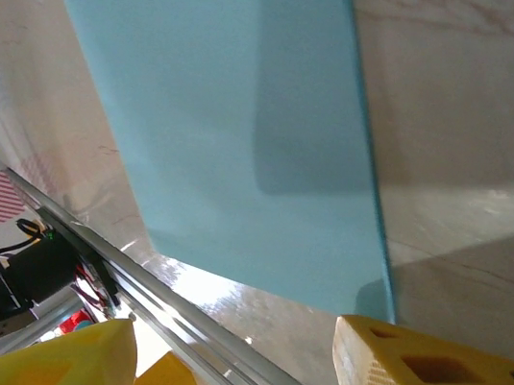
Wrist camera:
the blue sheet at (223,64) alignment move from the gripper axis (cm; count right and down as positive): [-0.3, -6.1]
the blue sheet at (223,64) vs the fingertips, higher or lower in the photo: higher
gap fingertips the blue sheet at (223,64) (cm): 6.6
